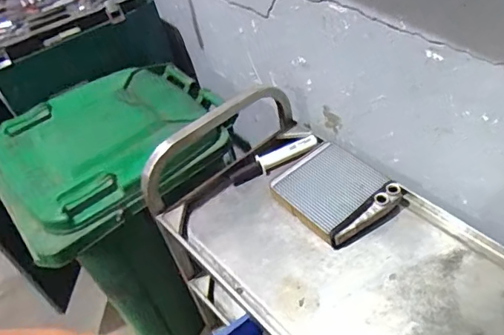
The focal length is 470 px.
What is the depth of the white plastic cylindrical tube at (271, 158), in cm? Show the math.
Opposite edges: (230, 179), (320, 140)
Physical size ≈ 22.9 cm
Apparent size = √((320 − 230)² + (179 − 140)²) = 98 px
Depth = focal length × physical size ÷ apparent size = 470 × 22.9 ÷ 98 = 109.8 cm
